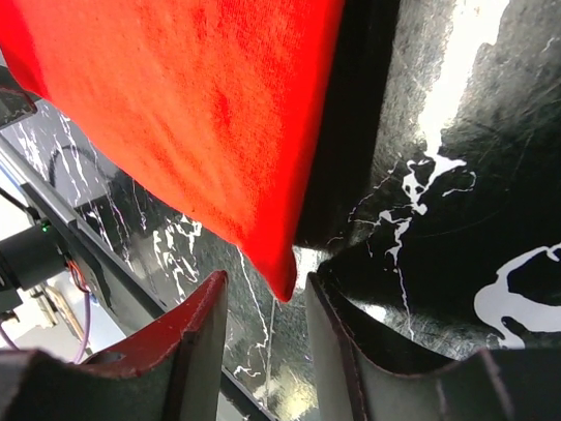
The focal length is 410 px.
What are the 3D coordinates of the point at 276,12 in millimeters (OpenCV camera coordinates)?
(-1, -44, 93)

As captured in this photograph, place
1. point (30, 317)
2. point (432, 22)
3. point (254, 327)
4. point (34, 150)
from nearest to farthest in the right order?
point (432, 22) < point (254, 327) < point (34, 150) < point (30, 317)

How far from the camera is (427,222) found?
0.341ft

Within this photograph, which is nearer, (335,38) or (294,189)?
(335,38)

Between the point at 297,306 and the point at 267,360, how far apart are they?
2.50 inches

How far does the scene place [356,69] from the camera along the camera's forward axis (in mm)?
100

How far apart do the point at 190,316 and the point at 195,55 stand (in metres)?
0.074

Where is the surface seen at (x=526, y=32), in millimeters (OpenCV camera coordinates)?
(43, -31, 72)

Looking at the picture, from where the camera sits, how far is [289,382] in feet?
0.679

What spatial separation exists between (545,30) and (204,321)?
0.295 ft

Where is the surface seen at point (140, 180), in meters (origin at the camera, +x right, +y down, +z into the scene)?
(-0.070, -0.015, 0.201)

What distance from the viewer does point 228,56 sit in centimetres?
10.9

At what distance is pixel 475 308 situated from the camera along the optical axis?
0.343ft

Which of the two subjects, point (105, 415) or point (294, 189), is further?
point (294, 189)

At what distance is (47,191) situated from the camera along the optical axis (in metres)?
0.452

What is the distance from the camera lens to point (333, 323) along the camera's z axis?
0.096m

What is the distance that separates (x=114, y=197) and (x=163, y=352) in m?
0.225

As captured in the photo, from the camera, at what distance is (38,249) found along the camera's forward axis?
0.434 meters

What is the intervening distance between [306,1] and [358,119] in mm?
31

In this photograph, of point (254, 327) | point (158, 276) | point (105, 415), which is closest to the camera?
point (105, 415)

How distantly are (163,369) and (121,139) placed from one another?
15.3cm

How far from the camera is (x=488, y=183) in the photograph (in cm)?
8.8

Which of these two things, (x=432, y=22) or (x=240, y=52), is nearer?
(x=432, y=22)
